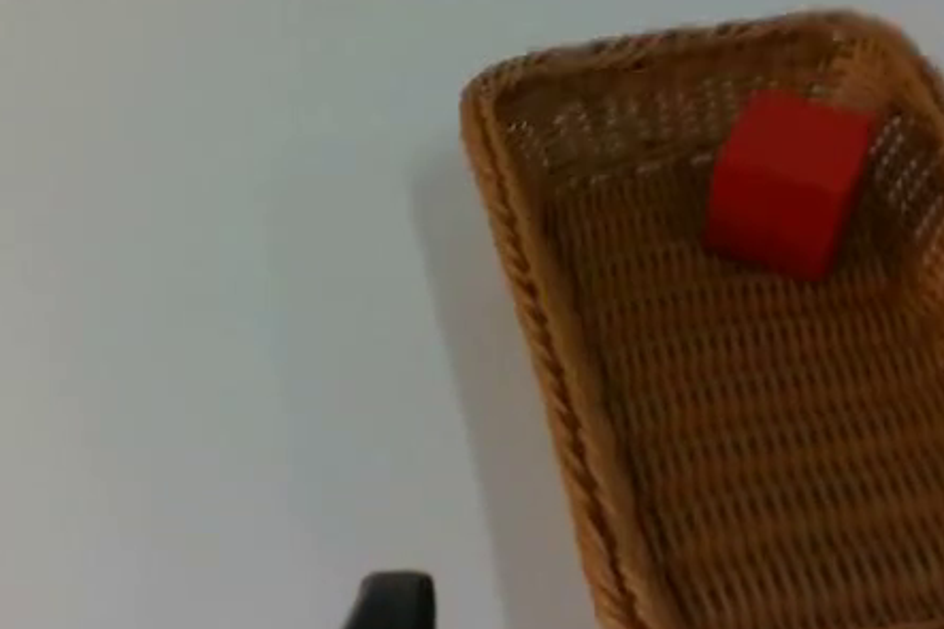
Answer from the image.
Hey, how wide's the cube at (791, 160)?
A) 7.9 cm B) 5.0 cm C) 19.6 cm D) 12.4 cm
B

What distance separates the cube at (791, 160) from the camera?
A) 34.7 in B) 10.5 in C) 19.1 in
C

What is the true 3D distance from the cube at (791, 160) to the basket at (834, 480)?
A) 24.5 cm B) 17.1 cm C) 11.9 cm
C

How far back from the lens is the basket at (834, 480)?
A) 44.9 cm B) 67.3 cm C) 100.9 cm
A

